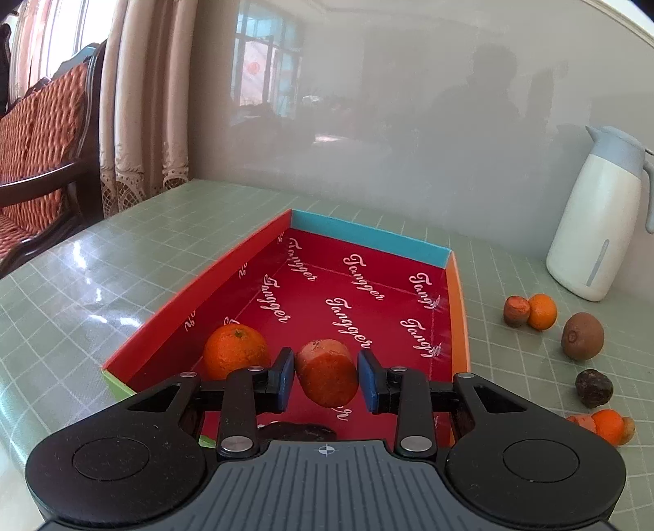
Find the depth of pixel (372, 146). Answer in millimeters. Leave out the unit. 486
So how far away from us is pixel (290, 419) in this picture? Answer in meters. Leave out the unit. 0.171
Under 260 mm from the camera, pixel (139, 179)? no
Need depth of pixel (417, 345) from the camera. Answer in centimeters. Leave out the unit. 24.0
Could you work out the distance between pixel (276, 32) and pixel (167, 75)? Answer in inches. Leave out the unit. 9.3
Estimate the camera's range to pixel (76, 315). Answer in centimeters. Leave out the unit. 20.4
